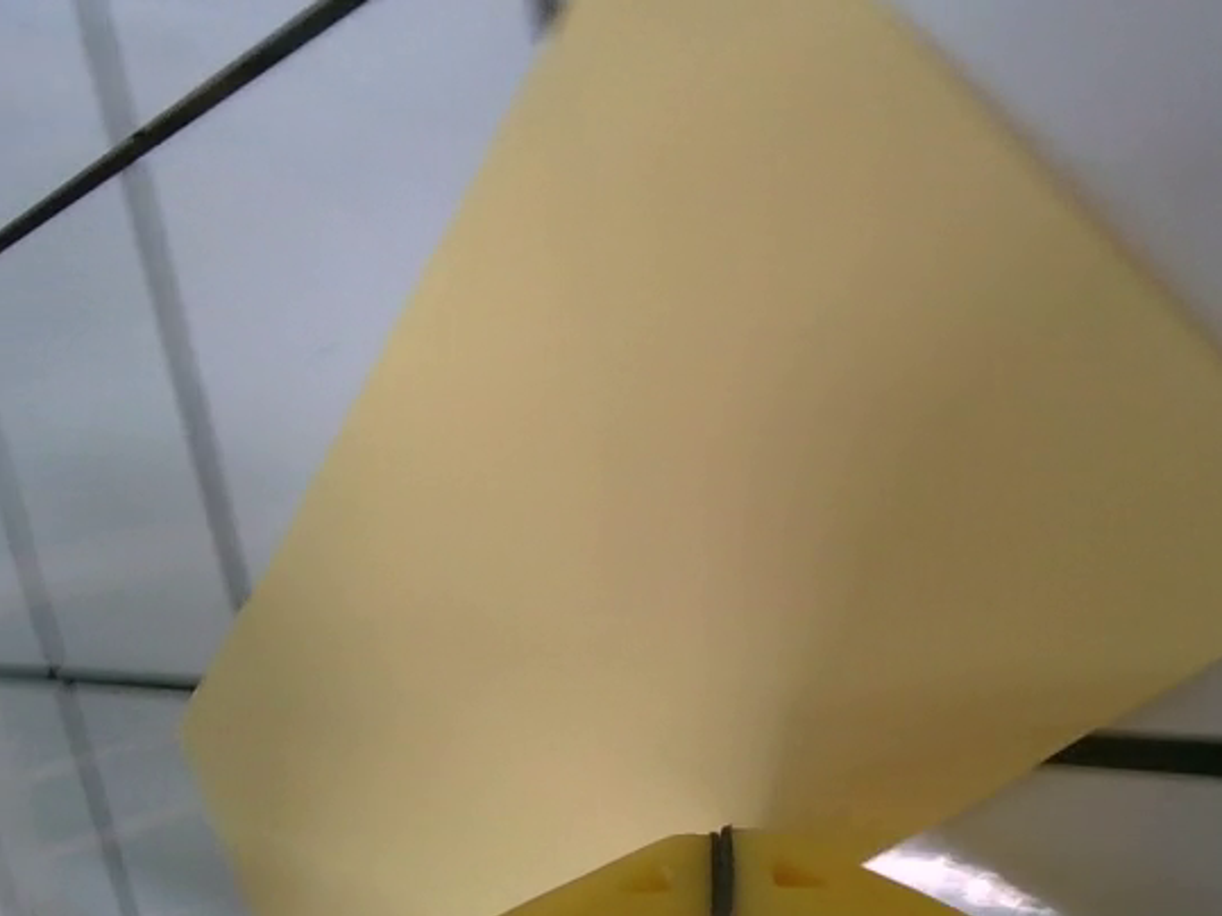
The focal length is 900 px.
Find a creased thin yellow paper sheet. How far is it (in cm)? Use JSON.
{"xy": [783, 477], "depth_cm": 9.8}
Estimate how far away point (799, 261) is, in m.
0.091
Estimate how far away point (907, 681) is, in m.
0.095
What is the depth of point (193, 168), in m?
0.145
